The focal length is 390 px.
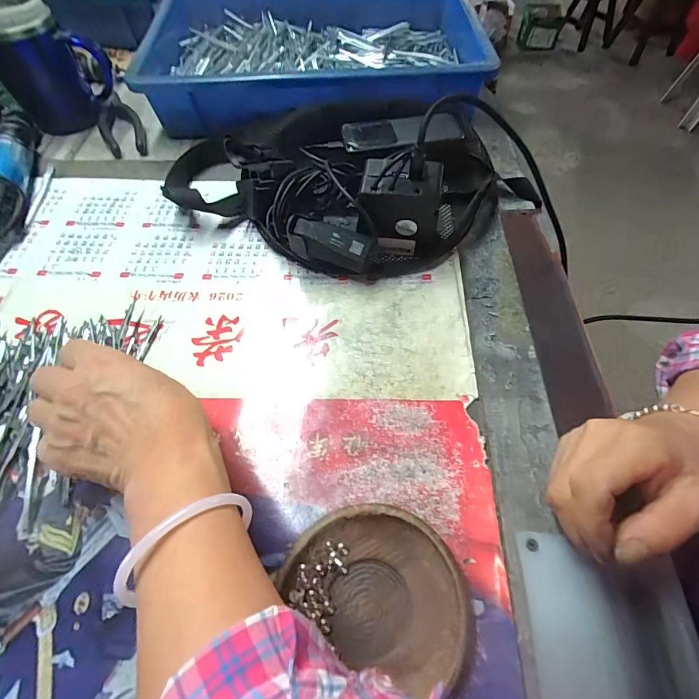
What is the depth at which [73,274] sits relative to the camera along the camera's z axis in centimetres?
39.5

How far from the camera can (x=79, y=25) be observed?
0.60 m

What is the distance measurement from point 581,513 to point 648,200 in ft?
5.69

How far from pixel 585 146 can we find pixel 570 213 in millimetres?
321

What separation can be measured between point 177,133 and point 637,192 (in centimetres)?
166.0

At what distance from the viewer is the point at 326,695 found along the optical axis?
0.13 meters

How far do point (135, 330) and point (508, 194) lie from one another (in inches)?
16.45

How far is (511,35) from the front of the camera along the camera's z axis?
2.05 meters

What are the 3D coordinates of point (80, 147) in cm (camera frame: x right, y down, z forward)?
(-33.7, -25.3, 50.1)

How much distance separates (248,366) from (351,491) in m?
0.14

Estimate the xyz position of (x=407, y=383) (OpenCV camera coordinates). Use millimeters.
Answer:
(49, 29, 323)

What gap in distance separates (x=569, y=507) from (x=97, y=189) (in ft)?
1.79

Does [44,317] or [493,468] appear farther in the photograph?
[44,317]

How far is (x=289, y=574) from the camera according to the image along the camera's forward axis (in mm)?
244

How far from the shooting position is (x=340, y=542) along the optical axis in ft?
0.84

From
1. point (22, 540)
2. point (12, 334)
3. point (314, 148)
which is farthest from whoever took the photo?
point (314, 148)

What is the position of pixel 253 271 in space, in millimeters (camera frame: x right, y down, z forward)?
(-94, -77, 392)

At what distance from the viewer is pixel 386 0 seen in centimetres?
58.5

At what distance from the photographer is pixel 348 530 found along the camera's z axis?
259 millimetres

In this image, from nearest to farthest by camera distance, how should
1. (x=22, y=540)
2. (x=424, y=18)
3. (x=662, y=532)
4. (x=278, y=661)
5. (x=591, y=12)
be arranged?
(x=278, y=661) < (x=662, y=532) < (x=22, y=540) < (x=424, y=18) < (x=591, y=12)

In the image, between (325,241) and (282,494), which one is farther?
(325,241)

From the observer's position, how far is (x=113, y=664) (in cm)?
23.8

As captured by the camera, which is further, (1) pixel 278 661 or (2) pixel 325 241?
(2) pixel 325 241
